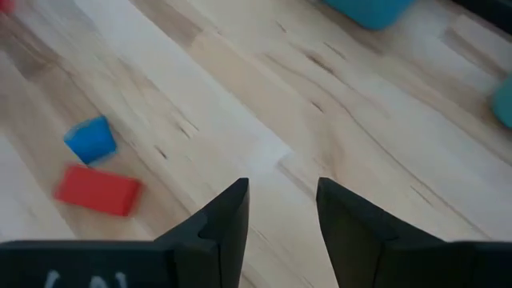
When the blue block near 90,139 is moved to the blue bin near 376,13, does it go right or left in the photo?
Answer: Right.
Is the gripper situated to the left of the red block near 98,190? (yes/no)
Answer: No.
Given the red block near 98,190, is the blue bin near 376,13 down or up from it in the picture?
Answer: Up.
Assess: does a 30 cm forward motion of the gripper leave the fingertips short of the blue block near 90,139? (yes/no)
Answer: No.
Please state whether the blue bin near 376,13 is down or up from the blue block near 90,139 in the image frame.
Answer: Up.
